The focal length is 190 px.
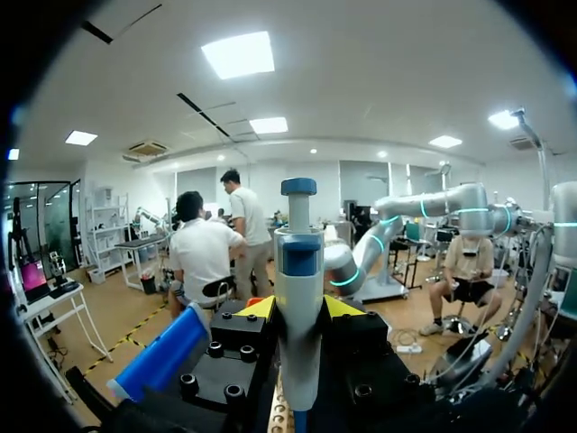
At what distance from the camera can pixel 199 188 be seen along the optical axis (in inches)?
213.37

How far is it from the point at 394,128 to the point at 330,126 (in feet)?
4.03

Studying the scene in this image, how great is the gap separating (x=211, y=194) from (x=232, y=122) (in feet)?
10.65

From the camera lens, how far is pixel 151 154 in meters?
3.18

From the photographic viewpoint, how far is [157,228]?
7.428ft

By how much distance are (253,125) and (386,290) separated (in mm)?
3258

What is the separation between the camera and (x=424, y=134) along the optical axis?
9.583 ft

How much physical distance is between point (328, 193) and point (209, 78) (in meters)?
4.51

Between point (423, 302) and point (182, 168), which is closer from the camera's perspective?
point (423, 302)

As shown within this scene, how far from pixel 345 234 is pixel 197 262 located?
420.9 cm

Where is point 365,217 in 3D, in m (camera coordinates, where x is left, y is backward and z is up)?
(-1.726, -4.658, 0.188)

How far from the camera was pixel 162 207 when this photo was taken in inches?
193.61

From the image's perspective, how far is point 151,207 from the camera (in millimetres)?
4390

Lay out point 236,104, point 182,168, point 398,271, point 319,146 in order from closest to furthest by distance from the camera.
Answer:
point 236,104 → point 398,271 → point 319,146 → point 182,168

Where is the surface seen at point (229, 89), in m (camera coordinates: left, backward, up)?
(0.797, -1.726, 1.587)

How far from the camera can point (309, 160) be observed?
5.31m

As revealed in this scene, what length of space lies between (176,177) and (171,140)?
9.814 feet

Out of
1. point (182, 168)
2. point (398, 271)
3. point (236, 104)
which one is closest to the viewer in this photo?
point (236, 104)

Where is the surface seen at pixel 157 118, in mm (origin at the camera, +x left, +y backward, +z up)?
(2033, -1892, 1548)

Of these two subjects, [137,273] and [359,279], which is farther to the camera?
[137,273]

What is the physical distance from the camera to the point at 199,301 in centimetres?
123.3

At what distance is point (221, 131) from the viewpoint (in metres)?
2.98

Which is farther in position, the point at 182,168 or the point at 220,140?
the point at 182,168
